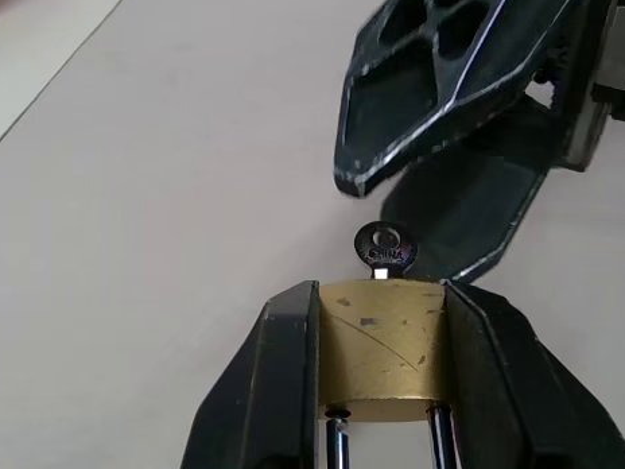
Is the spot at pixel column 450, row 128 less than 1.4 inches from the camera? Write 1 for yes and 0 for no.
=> 0
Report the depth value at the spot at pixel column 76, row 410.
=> The camera is separated from the spot at pixel column 76, row 410 by 190 millimeters.
